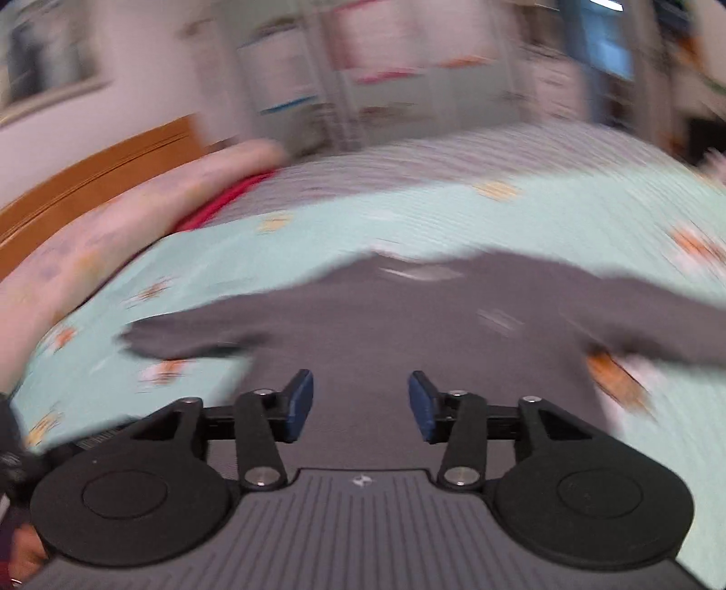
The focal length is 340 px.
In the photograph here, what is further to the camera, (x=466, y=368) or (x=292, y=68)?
(x=292, y=68)

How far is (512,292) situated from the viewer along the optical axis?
37.4 centimetres

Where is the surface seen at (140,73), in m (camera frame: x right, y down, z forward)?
(-1.341, -1.328, 1.333)

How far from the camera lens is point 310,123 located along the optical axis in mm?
2291

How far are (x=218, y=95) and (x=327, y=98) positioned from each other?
0.82 m

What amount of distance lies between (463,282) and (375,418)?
8.52 inches

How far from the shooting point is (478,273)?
16.58 inches

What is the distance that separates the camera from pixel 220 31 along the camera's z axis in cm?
187.1

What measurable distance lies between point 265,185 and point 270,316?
1.16 m

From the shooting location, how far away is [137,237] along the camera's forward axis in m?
0.94

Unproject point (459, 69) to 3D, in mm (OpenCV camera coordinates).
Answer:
(610, -1505, 1802)

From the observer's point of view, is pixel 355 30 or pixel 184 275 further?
pixel 355 30

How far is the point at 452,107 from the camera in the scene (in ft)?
6.49

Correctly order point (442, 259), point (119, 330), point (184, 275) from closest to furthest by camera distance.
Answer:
point (442, 259) < point (119, 330) < point (184, 275)

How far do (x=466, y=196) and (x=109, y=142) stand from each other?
1.77 meters

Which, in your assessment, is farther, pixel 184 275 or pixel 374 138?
pixel 374 138

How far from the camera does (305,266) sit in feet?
1.98

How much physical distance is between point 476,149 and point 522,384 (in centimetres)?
98.3

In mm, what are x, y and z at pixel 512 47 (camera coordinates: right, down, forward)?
(953, -1636, 1610)

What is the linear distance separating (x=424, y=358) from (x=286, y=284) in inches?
12.63

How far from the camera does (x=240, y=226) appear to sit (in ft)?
3.08

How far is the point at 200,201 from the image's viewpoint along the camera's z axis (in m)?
1.22

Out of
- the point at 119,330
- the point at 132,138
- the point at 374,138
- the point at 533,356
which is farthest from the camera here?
the point at 374,138
